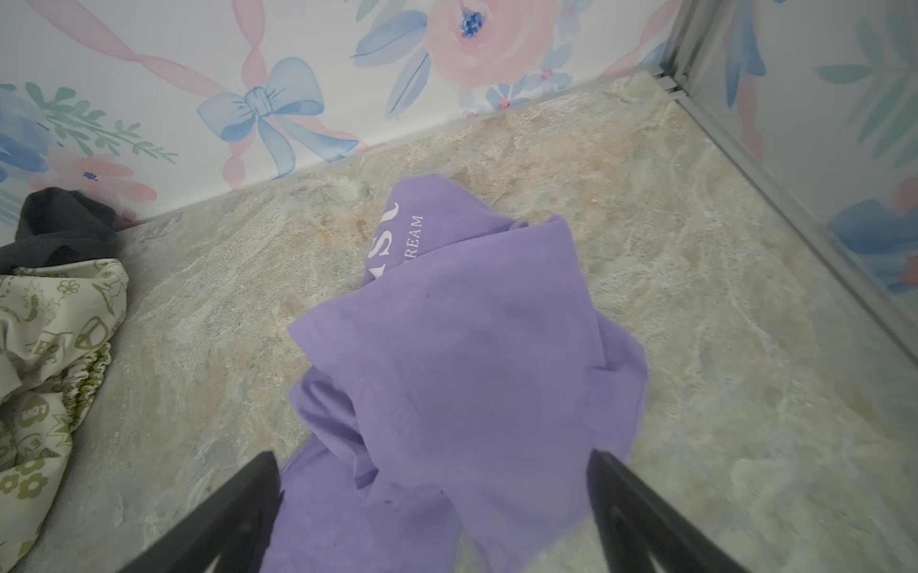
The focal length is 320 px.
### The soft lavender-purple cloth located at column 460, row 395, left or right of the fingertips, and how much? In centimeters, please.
right 1.8 cm

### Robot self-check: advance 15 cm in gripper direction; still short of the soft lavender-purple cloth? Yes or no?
no

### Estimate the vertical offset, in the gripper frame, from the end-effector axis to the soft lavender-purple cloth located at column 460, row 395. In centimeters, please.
down 5.9 cm

